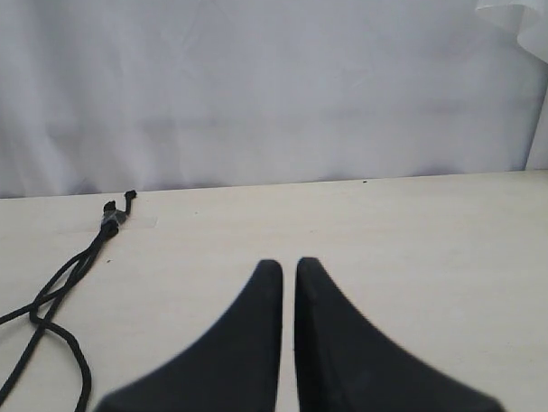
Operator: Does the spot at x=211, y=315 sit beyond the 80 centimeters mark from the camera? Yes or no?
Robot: no
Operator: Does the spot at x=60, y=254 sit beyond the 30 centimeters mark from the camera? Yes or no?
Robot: yes
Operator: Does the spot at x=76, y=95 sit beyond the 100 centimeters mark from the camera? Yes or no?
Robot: no
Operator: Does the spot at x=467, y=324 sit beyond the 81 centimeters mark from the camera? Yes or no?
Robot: no
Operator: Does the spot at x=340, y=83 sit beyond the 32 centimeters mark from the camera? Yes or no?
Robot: yes
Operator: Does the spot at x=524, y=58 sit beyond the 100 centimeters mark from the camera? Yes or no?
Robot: no
